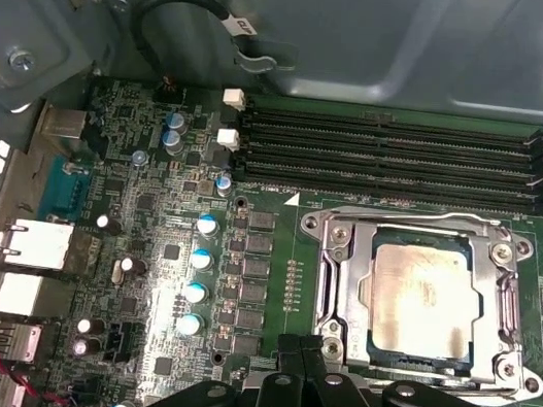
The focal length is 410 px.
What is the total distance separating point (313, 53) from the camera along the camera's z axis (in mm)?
176

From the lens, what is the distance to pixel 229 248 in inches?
7.00

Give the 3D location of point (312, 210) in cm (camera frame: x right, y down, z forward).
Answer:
(1.8, 0.3, 18.3)

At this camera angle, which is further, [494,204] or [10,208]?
[494,204]

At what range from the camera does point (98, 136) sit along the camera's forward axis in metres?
0.185

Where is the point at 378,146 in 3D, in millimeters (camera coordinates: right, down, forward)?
(50, -26, 189)

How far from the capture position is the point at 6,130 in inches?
5.80

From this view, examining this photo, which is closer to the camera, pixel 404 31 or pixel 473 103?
pixel 404 31

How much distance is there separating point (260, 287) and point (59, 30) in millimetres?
117

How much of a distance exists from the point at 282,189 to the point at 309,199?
13 mm

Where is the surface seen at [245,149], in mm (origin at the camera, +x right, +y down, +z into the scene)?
(-12, -24, 185)

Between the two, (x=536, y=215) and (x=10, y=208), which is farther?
(x=536, y=215)

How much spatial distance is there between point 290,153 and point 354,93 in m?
0.045

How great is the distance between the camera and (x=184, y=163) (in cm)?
18.9

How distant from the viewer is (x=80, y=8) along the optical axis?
0.136m

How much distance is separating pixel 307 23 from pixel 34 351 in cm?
16.2

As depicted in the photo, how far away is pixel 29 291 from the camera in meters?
0.146

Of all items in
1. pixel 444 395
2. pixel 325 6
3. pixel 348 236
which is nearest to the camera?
pixel 444 395

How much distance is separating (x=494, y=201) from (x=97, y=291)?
0.178 metres

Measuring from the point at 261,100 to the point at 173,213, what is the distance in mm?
69

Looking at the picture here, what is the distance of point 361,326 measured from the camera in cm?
16.4

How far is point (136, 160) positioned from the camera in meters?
0.187

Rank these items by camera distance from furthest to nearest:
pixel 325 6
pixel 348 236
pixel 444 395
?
1. pixel 348 236
2. pixel 325 6
3. pixel 444 395
